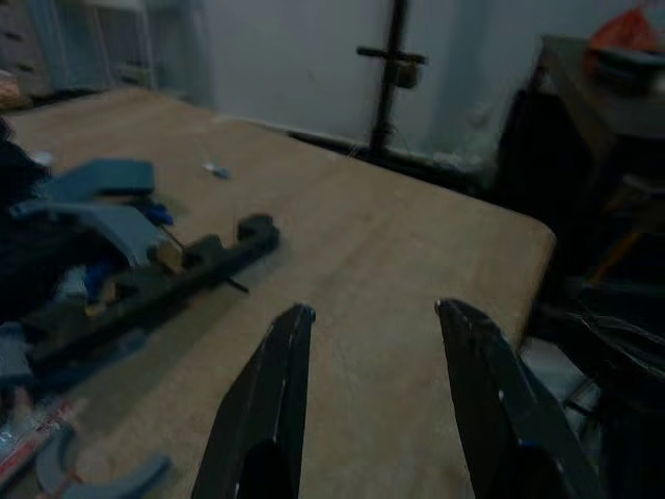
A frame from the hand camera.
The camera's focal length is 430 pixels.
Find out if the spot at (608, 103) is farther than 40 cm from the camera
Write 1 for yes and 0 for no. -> 1
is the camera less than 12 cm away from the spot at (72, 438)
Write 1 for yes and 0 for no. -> 0
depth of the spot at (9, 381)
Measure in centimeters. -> Looks like 22.7 cm.
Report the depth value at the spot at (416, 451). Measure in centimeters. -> Depth: 23.1 cm.
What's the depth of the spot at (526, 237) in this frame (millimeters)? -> Depth: 417 mm.
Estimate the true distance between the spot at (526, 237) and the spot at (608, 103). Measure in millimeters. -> That's roughly 634 mm.
